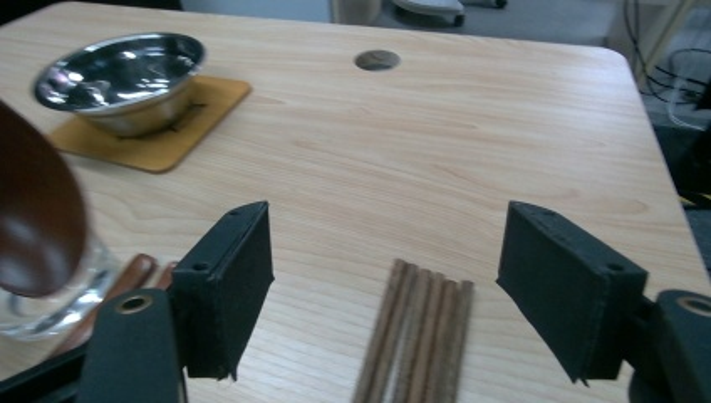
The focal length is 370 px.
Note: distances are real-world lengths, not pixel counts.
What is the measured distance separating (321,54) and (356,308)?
1.019ft

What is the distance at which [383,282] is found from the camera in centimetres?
21.0

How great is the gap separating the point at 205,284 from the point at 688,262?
0.264m

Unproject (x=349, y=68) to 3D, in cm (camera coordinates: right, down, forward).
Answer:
(-0.5, -14.1, 38.6)

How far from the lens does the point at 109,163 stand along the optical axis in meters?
0.296

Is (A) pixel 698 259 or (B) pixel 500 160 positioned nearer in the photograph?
(A) pixel 698 259

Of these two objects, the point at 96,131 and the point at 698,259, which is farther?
the point at 96,131

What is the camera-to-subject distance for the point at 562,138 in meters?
0.291

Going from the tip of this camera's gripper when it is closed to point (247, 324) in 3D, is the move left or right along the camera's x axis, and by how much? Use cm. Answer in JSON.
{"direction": "left", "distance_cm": 3.3}

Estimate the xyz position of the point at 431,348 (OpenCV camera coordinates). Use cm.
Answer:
(3.8, 7.2, 17.8)

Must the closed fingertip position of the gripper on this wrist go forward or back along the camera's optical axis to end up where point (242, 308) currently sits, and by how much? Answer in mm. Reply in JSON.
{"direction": "back", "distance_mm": 34}

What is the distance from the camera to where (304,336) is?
0.627ft

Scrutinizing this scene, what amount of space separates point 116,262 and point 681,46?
6.133 ft

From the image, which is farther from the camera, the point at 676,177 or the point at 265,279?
the point at 676,177

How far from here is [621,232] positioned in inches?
8.91

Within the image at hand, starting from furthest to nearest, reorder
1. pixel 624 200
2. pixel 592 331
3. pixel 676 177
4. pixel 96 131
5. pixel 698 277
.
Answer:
pixel 676 177 → pixel 96 131 → pixel 624 200 → pixel 698 277 → pixel 592 331

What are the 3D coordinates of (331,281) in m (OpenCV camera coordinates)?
(-0.013, 0.047, 0.213)

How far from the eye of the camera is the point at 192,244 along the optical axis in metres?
0.236

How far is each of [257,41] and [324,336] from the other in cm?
38.1

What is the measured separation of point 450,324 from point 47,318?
0.215 meters

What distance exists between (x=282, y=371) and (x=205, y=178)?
162 millimetres

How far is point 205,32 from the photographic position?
469mm

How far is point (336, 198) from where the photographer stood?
257 millimetres

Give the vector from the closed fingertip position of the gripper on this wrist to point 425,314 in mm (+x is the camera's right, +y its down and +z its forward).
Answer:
(28, 53, 77)

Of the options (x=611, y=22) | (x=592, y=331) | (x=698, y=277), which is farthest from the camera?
(x=611, y=22)

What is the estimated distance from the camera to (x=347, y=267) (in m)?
0.218

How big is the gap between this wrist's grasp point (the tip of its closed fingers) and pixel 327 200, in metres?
0.147
